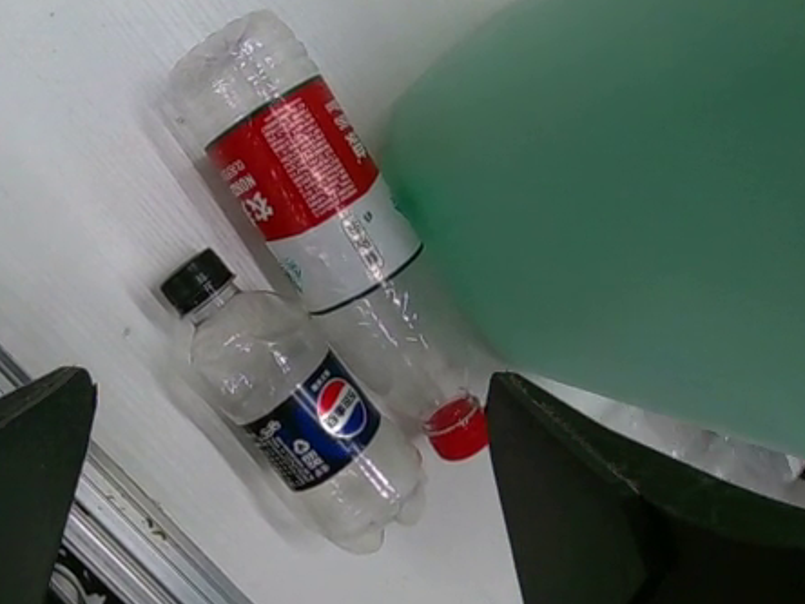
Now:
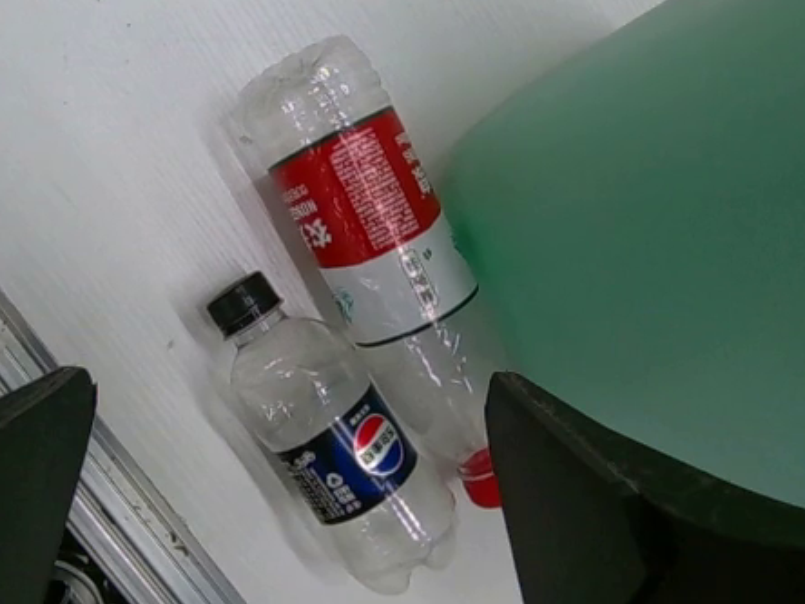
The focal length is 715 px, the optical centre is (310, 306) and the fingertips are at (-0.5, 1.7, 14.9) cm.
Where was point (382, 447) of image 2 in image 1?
[345, 410]
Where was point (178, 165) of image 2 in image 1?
[116, 152]
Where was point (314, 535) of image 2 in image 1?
[286, 504]
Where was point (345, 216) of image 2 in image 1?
[283, 187]
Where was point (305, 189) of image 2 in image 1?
[242, 164]
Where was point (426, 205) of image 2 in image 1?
[363, 169]
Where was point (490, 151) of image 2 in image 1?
[424, 112]
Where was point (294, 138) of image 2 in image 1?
[227, 115]
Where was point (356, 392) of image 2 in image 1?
[315, 359]
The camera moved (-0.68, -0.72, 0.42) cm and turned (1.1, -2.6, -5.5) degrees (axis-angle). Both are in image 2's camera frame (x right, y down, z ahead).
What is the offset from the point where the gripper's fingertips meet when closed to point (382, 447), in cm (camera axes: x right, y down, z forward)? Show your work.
In image 1: (345, 410)
Lens distortion: small
Without the rotation = (345, 410) rotated by (-1.1, 2.6, 5.5) degrees = (367, 429)
Parallax in y = 429 − 447 = -18 px
Pixels from centre = 429 − 306 = 123 px
Depth = (focal length × move down − pixels from centre × move ahead) ÷ parallax = (715 × (-0.72) − 123 × 0.42) ÷ (-18) = (-514.8 − 51.66) ÷ (-18) = -566.46 ÷ (-18) = 31.5 cm
Right of the camera = (x − centre x) × depth ÷ focal length = (382 − 310) × 31.5 ÷ 715 = 3.2 cm
Down from the camera = (y − centre y) × depth ÷ focal length = (447 − 306) × 31.5 ÷ 715 = 6.2 cm
From the fingertips = (right, down, depth) − fingertips = (3.2, 6.2, 31.5) − (-0.5, 1.7, 14.9) = (3.7, 4.5, 16.6) cm
If I closed now, would that point be between the fingertips? no
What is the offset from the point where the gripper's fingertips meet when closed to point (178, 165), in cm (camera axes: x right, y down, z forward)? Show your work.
In image 1: (116, 152)
Lens distortion: small
Without the rotation = (116, 152) rotated by (-1.1, 2.6, 5.5) degrees = (166, 152)
Parallax in y = 152 − 165 = -13 px
Pixels from centre = 152 − 306 = -154 px
Depth = (focal length × move down − pixels from centre × move ahead) ÷ parallax = (715 × (-0.72) − (-154) × 0.42) ÷ (-13) = (-514.8 − (-64.68)) ÷ (-13) = -450.12 ÷ (-13) = 34.6 cm
Right of the camera = (x − centre x) × depth ÷ focal length = (178 − 310) × 34.6 ÷ 715 = -6.4 cm
Down from the camera = (y − centre y) × depth ÷ focal length = (165 − 306) × 34.6 ÷ 715 = -6.8 cm
From the fingertips = (right, down, depth) − fingertips = (-6.4, -6.8, 34.6) − (-0.5, 1.7, 14.9) = (-5.9, -8.5, 19.7) cm
If I closed now, would that point be between the fingertips? no
